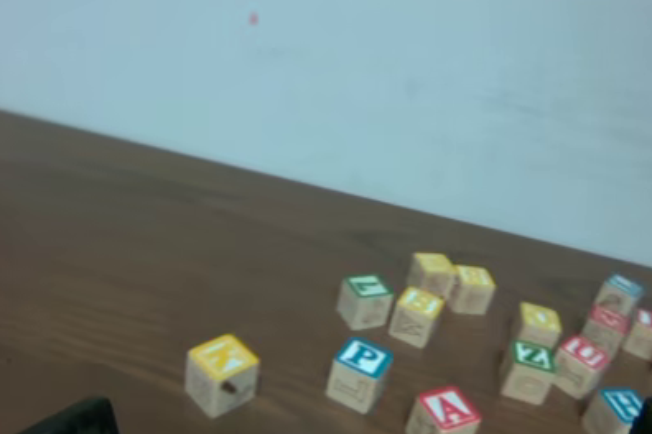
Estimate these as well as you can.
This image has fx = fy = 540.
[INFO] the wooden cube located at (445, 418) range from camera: 31 cm
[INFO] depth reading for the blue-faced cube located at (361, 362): 33 cm
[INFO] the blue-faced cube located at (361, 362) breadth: 3 cm
